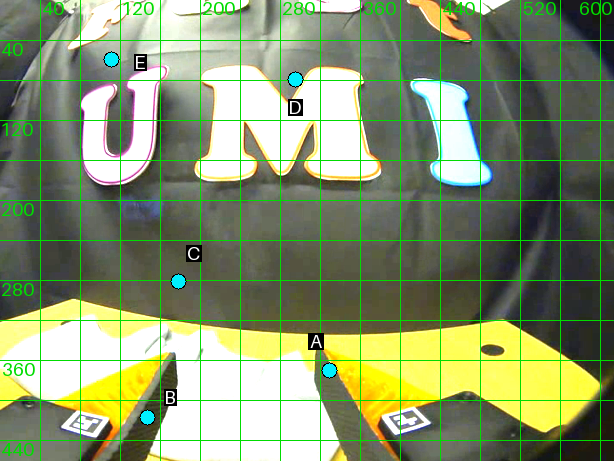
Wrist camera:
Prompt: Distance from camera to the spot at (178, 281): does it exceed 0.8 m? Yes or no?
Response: No

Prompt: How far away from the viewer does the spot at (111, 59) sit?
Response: 0.487 m

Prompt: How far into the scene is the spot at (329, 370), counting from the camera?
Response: 0.124 m

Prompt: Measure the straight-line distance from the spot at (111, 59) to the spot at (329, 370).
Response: 0.903 m

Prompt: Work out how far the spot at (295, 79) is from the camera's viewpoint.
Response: 0.519 m

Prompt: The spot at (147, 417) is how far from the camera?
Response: 0.068 m

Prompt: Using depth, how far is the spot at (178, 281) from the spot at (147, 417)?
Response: 0.520 m

